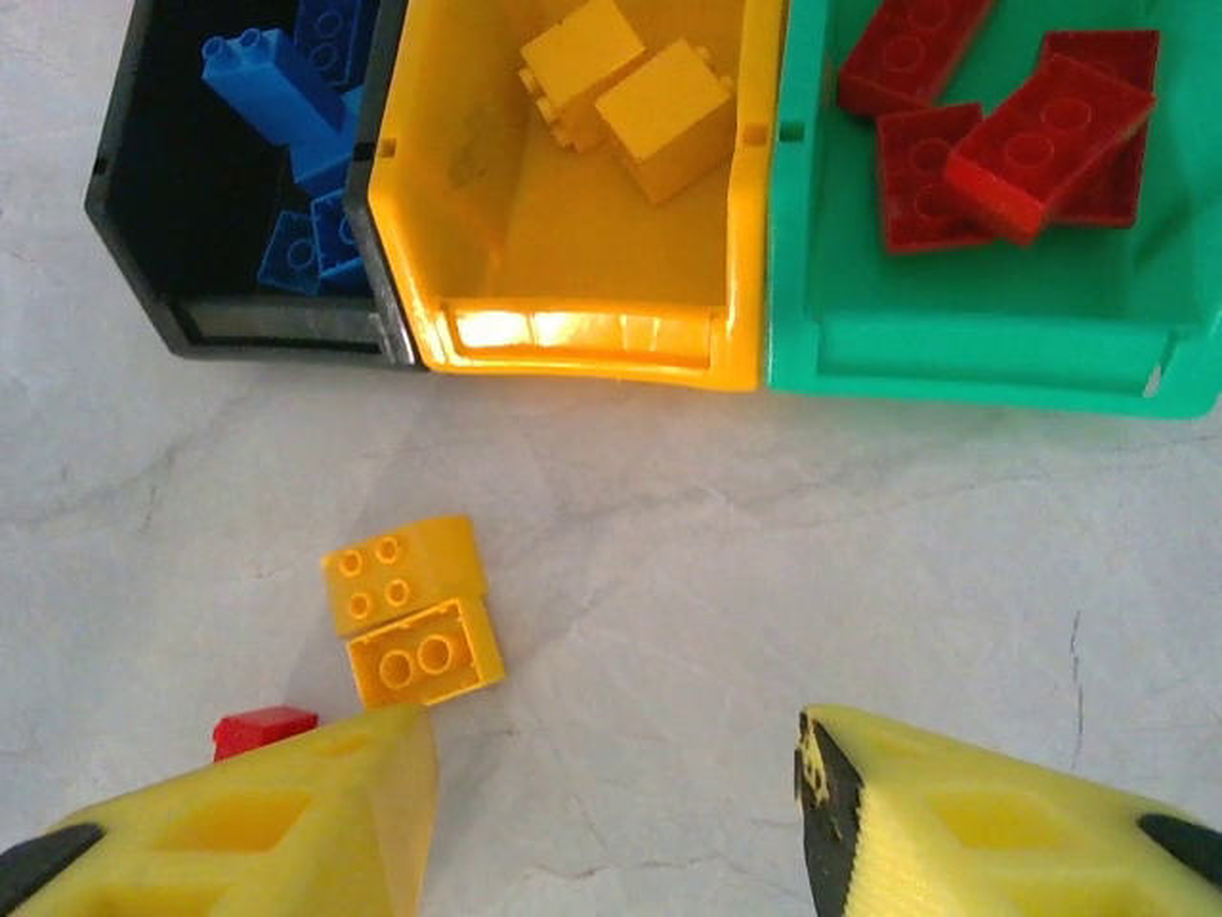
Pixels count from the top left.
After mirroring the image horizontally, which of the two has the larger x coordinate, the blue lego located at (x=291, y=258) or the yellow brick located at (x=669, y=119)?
the blue lego
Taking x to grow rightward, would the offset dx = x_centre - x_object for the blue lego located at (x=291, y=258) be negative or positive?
positive
